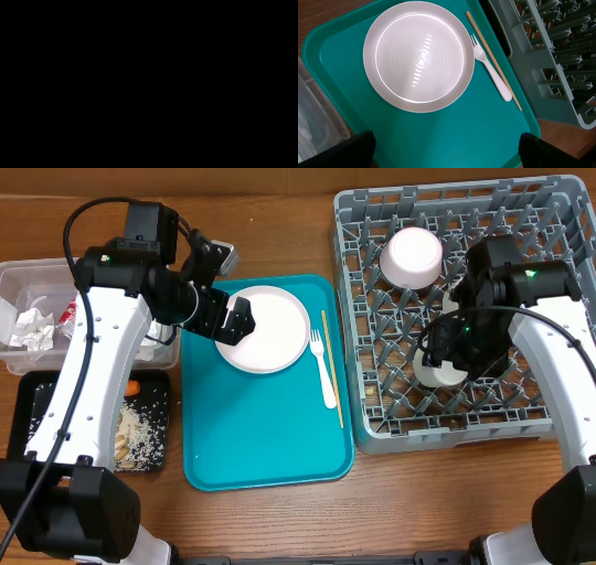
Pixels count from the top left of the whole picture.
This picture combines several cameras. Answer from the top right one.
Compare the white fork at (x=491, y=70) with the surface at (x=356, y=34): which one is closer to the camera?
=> surface at (x=356, y=34)
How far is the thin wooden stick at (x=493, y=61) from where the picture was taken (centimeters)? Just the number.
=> 30.8
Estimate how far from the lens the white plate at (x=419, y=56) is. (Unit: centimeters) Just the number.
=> 26.9
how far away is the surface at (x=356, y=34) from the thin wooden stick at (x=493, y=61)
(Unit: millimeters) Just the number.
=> 252
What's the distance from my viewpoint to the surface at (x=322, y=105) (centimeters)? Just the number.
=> 23.0
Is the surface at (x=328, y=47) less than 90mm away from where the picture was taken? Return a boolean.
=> false
